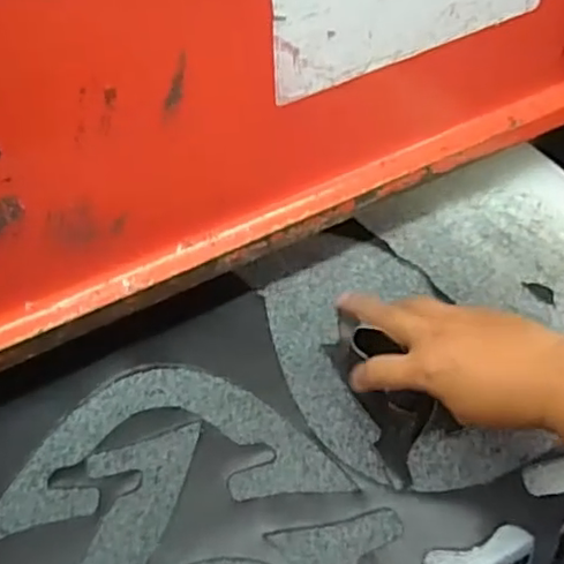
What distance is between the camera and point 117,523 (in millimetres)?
484

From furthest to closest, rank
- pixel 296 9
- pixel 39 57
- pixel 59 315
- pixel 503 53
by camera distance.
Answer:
pixel 503 53 → pixel 59 315 → pixel 296 9 → pixel 39 57

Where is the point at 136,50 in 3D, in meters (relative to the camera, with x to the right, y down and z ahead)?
(-0.088, -0.141, 0.405)

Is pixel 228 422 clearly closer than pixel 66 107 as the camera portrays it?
No

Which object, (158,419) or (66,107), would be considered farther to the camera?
(158,419)

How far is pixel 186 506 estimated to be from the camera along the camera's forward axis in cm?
49.2

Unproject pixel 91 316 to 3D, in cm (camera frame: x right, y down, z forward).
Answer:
(-14.4, 2.5, 51.6)

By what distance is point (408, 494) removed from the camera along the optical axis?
0.497 meters

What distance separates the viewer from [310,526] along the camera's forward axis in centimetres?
48.4

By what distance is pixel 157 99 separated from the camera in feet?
1.431

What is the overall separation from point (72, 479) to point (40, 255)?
6.37 inches

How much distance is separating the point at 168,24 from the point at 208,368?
0.894 ft

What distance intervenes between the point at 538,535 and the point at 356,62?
345 mm

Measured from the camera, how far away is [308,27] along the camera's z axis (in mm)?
460

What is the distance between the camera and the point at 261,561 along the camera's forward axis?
46.9 cm

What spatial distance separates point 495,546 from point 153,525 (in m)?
0.224

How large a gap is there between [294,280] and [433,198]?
0.155 meters

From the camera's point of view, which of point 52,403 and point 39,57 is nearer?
point 39,57

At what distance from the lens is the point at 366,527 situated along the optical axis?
484mm

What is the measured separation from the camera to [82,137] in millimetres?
426

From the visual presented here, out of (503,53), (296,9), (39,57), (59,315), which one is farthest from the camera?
(503,53)

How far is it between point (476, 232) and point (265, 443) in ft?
0.926

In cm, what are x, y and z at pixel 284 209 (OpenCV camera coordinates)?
(0.1, -6.0, 56.6)
